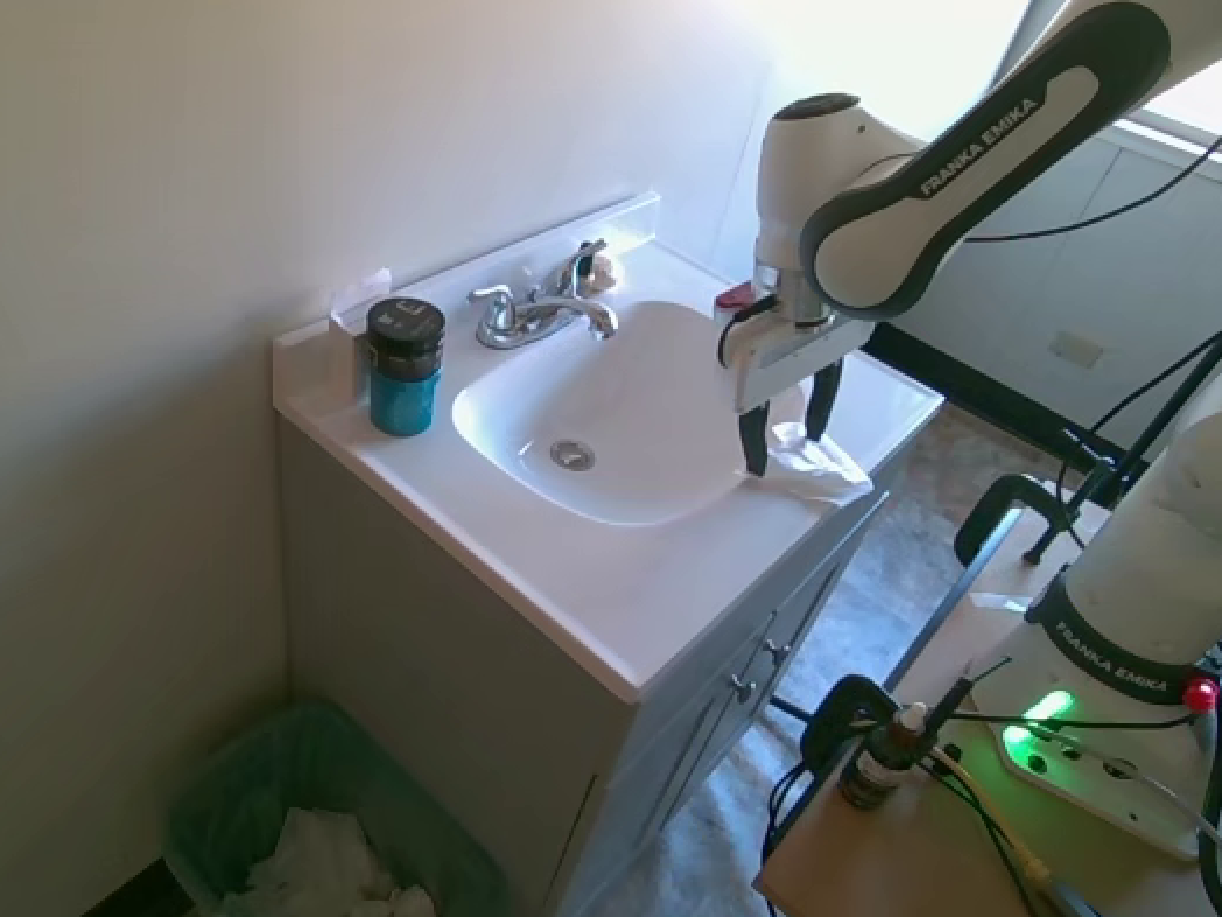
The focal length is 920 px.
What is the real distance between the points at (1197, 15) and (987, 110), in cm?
11.1
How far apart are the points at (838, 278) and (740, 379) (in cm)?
16.0
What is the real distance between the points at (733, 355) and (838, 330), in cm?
13.4
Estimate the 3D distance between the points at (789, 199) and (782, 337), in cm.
12.5
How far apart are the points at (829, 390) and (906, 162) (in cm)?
26.8
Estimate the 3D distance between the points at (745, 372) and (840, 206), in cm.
18.6
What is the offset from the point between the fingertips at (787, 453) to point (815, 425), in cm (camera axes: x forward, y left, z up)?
0.7, -3.1, 2.9
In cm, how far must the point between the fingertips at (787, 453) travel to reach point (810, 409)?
5.2
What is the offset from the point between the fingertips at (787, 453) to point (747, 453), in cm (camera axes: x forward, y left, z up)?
-2.9, 4.8, -0.1
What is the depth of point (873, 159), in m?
0.72
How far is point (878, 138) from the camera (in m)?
0.72
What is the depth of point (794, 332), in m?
0.83
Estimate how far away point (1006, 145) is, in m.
0.58
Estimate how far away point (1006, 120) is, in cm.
57.6
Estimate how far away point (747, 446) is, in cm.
90.8
